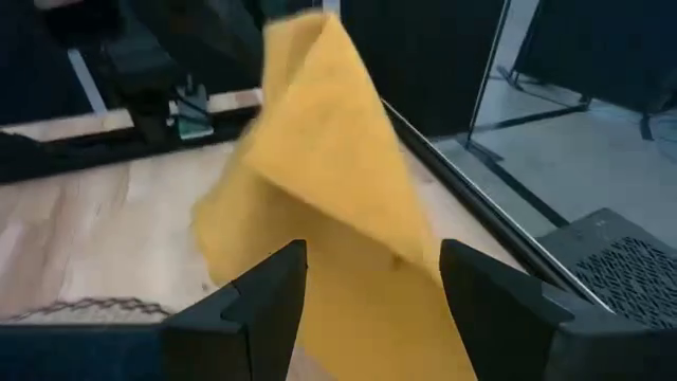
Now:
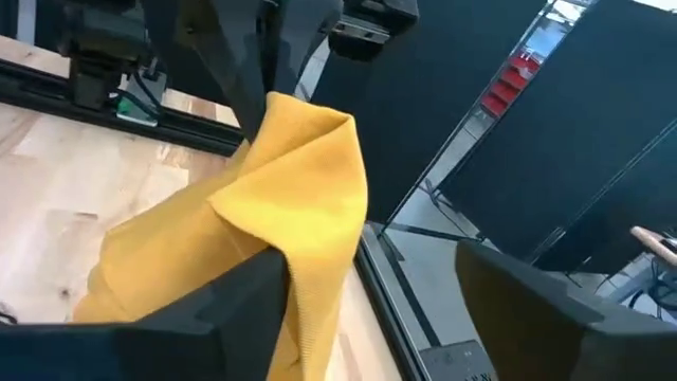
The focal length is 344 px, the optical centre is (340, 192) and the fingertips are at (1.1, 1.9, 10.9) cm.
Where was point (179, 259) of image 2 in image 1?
[246, 208]
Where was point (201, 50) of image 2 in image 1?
[196, 29]
